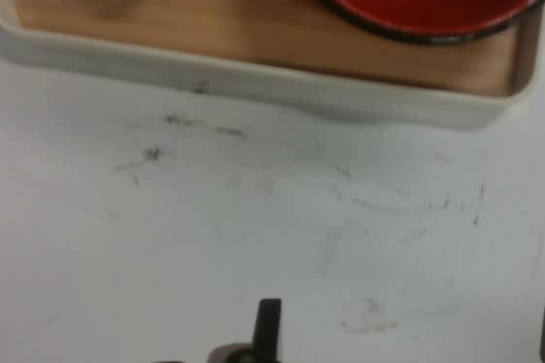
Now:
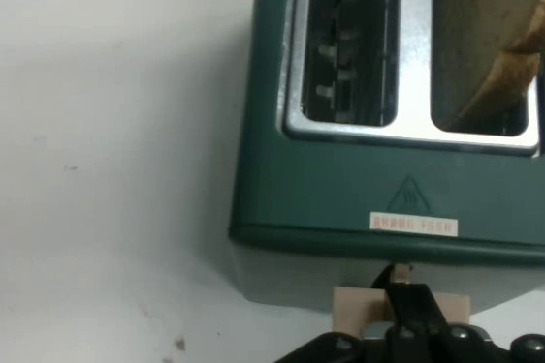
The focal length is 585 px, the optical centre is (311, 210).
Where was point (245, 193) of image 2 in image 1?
out of view
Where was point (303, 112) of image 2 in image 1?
out of view
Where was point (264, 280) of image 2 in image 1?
out of view
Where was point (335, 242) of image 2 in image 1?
out of view
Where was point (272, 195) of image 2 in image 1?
out of view
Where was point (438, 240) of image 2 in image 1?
out of view
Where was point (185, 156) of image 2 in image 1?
out of view
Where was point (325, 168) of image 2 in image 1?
out of view
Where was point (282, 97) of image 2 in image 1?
out of view
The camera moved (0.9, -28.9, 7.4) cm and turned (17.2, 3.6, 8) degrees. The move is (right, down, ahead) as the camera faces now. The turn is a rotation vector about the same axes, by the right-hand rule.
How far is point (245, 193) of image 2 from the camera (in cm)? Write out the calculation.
In image 1: out of view, so can't triangulate
Depth ≈ 20.9 cm
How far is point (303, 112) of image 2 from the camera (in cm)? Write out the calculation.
In image 1: out of view, so can't triangulate
Depth ≈ 21.8 cm
